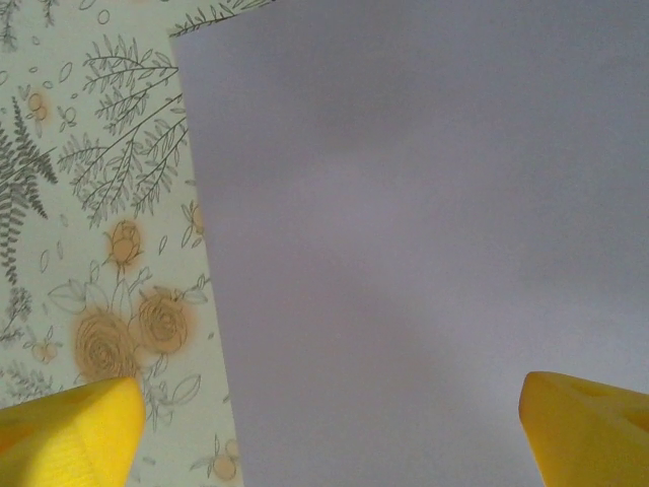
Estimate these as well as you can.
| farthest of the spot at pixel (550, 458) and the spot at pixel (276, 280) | spot at pixel (276, 280) |
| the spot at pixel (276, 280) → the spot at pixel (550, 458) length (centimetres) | 10 |
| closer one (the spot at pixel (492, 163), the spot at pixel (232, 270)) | spot at pixel (492, 163) |
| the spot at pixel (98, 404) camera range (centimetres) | 8 |
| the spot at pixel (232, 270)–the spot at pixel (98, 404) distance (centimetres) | 8 |
